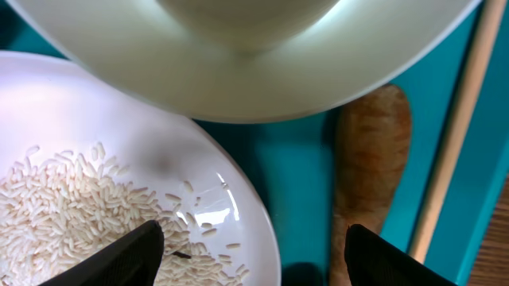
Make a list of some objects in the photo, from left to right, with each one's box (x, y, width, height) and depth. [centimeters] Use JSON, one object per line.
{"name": "white rice", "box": [0, 142, 249, 144], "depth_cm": 11.6}
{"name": "white bowl", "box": [0, 52, 281, 234], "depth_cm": 10.3}
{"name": "white bowl", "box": [7, 0, 473, 122], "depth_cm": 7.7}
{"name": "brown sweet potato", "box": [329, 85, 82, 201], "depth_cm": 8.9}
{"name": "wooden stick", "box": [410, 0, 97, 263], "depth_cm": 10.1}

